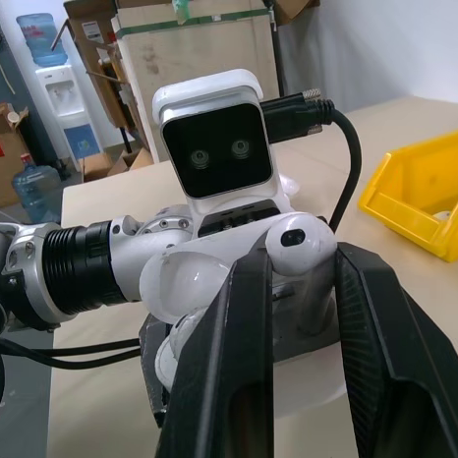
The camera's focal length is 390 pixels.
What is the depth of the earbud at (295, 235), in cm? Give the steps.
Actual size ~ 1.4 cm
Edges: (286, 217), (311, 268)
Size in pixels = sqrt((311 - 286)**2 + (268 - 217)**2) = 57 px
Distance from the camera = focal length * actual size / size in pixels = 390 * 1.4 / 57 = 9.6 cm
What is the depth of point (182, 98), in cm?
15.0
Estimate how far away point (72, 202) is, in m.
0.694
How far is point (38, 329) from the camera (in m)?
0.243
